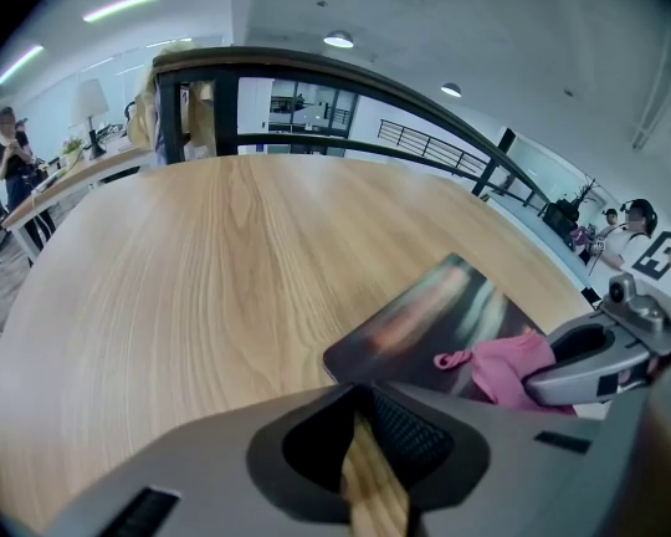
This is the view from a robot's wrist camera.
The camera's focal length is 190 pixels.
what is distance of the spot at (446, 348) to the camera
approximately 127 millimetres

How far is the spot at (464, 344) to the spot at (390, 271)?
approximately 99 millimetres

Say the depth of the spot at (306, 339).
approximately 119 millimetres

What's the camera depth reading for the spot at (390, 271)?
approximately 183 millimetres

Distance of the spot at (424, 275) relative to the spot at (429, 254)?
approximately 48 millimetres

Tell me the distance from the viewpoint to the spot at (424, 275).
approximately 188 millimetres

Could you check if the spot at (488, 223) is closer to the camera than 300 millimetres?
no

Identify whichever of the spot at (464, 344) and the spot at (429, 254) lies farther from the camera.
the spot at (429, 254)

